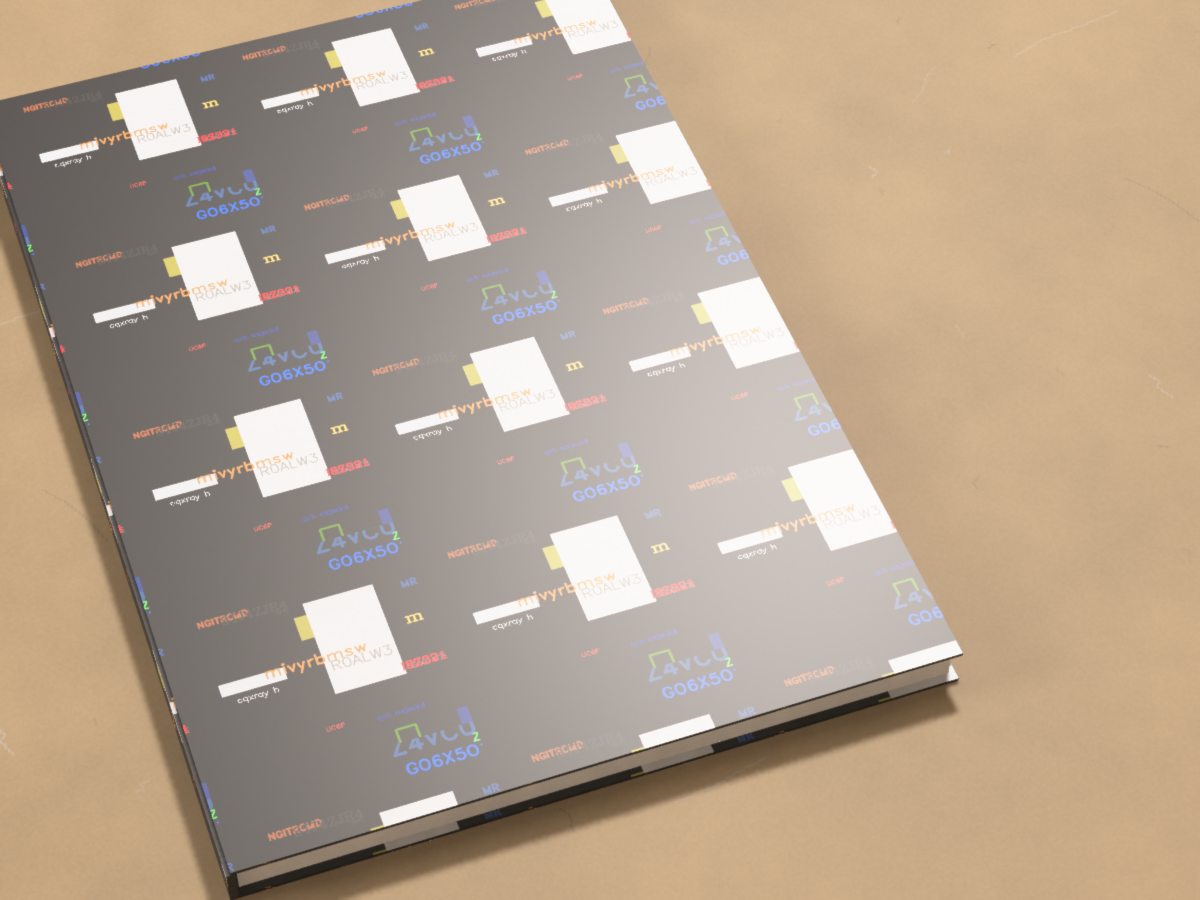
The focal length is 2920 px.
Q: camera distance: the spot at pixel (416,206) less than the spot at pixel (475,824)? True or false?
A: False
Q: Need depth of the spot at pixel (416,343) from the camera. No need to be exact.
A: ~0.68 m
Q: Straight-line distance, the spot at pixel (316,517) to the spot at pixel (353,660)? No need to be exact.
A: ~0.04 m
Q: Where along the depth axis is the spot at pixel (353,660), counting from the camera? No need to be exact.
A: ~0.62 m
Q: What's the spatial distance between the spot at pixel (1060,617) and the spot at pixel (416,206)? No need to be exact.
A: ~0.19 m
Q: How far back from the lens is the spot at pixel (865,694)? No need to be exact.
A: ~0.62 m
